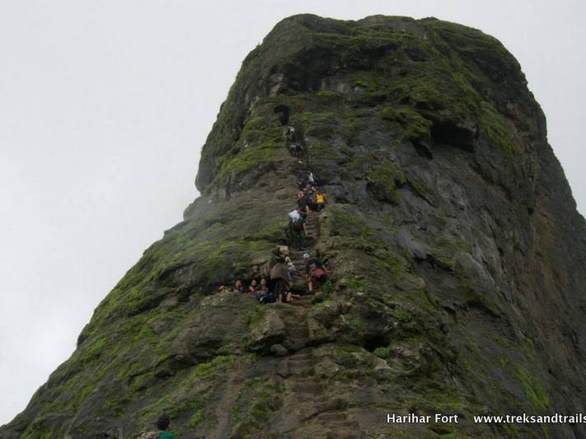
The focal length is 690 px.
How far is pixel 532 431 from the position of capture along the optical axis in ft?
71.9

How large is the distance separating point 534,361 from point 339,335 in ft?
39.1

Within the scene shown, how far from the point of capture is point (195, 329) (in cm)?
2091

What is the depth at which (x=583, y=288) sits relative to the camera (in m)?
49.0

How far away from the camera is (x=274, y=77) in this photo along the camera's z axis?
43960mm

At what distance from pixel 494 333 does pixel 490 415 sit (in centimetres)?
910

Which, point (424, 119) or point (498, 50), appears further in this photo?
point (498, 50)

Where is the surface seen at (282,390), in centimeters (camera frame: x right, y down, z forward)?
(-28, 453, 1821)

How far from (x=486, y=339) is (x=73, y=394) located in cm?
1510

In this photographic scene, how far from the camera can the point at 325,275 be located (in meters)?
23.6

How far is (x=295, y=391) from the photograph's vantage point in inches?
711

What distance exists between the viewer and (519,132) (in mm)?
50257

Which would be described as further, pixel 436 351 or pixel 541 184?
pixel 541 184

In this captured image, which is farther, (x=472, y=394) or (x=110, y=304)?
(x=110, y=304)

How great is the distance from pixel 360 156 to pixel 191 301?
14.3 m

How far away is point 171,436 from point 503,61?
44543 mm

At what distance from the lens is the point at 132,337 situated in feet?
77.8

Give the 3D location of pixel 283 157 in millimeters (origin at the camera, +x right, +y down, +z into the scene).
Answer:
(-458, -3130, 34886)

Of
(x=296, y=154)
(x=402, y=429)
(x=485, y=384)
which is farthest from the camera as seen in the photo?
(x=296, y=154)

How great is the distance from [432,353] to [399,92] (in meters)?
24.3

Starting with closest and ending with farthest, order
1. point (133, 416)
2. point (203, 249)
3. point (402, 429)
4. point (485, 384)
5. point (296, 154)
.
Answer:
point (402, 429) → point (133, 416) → point (485, 384) → point (203, 249) → point (296, 154)

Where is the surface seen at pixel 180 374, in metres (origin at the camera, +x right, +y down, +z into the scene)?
(-3.22, 4.45, 19.82)

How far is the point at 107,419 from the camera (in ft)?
63.1
